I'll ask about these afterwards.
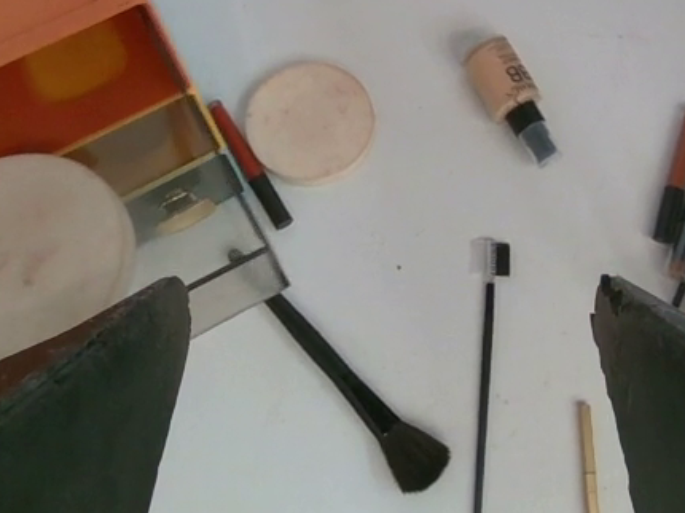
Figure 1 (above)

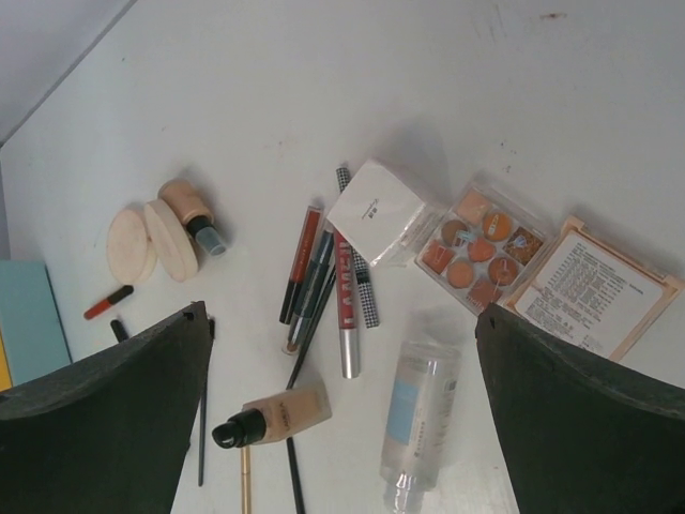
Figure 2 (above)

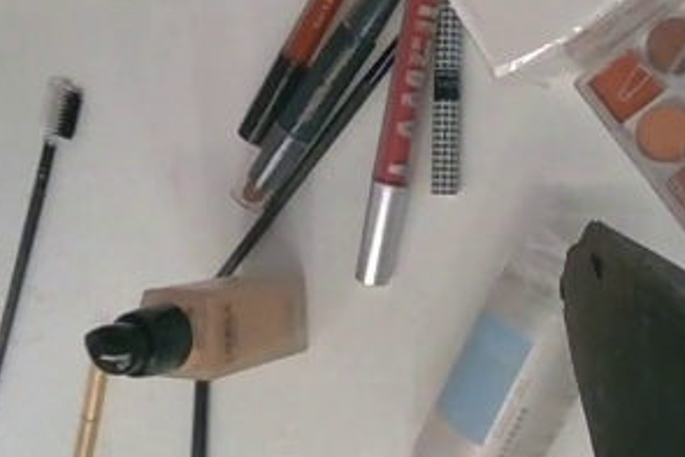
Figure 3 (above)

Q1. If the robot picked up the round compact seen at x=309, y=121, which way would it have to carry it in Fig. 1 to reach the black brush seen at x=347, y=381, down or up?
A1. down

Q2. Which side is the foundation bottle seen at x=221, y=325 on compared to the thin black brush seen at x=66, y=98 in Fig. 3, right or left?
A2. right

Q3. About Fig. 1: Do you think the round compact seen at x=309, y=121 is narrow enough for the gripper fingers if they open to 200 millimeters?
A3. Yes

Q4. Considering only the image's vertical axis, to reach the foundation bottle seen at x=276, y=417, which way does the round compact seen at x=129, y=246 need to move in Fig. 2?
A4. down

